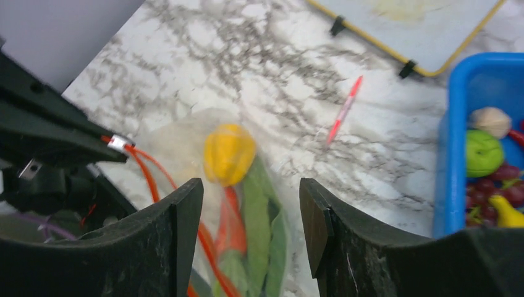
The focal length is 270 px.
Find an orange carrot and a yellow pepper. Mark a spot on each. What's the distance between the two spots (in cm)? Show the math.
Orange carrot: at (230, 241), depth ≈ 43.5 cm
Yellow pepper: at (230, 150), depth ≈ 39.8 cm
Gap in the image plane ≈ 14.8 cm
Depth gap = 43.5 - 39.8 = 3.7 cm
Straight-line distance = √(gap in the image plane² + depth gap²) = √(14.8² + 3.7²) = 15.3 cm
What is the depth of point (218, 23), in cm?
56.9
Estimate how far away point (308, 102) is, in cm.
47.8
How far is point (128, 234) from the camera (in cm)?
7.4
